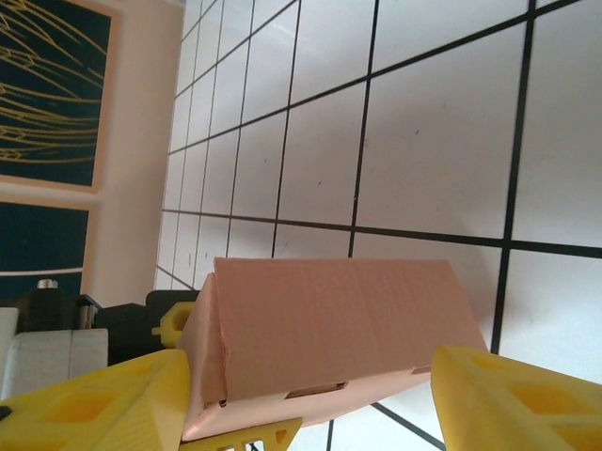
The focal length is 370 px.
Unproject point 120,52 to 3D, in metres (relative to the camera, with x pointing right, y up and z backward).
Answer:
(-0.328, 0.324, -0.672)

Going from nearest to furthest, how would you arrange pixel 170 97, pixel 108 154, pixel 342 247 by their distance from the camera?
1. pixel 342 247
2. pixel 108 154
3. pixel 170 97

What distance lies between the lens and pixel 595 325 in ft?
0.433

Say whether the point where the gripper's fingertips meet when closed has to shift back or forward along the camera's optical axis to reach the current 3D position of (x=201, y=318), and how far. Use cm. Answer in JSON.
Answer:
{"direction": "forward", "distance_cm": 2.0}

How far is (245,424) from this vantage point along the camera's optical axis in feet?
0.468

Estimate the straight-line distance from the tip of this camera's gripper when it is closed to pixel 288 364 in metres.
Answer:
0.014

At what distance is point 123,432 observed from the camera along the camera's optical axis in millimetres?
63

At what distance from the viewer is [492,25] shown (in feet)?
0.571

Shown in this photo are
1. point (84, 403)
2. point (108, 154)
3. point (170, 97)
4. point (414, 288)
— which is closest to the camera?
point (84, 403)

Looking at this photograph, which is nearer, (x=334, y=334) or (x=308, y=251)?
(x=334, y=334)

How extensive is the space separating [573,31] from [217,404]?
0.611 ft

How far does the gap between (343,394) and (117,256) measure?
666 mm

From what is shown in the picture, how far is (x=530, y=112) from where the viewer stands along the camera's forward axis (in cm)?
15.6

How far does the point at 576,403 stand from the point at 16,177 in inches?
29.78

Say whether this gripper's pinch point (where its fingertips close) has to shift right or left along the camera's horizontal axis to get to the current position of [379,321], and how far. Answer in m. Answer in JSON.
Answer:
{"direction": "right", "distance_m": 0.024}

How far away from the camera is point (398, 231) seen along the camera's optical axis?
21.2 centimetres

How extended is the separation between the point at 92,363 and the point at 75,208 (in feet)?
2.131

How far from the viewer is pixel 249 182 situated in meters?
0.376

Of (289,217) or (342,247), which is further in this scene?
(289,217)

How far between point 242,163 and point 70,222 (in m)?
0.430

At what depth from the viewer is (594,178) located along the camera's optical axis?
136mm

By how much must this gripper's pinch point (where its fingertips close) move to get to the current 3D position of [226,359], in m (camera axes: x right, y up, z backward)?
(-0.022, 0.000, -0.006)

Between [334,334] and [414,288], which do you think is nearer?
[334,334]

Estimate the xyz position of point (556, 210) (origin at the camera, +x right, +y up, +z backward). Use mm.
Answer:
(101, 7, -146)

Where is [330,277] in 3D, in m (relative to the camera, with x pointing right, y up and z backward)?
(0.010, -0.016, -0.127)

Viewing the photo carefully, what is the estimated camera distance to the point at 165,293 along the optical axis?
179 millimetres
